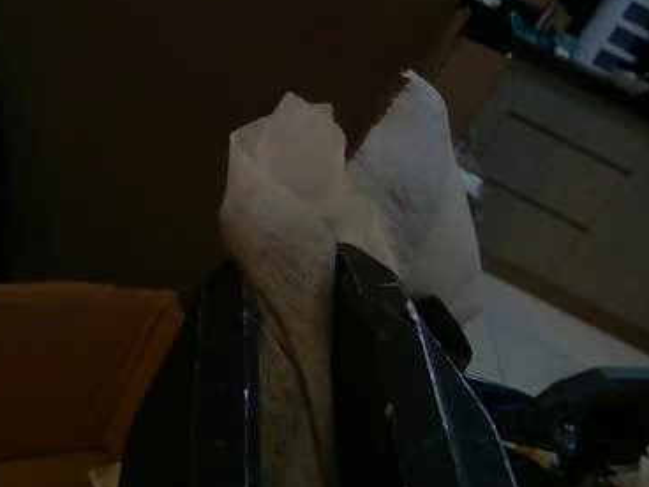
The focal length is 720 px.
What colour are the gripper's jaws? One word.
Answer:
Black
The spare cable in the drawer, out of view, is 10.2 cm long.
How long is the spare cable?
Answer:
10.2 cm
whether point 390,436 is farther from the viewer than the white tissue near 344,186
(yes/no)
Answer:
no
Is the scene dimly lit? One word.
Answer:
Yes
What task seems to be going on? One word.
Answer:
Grasping
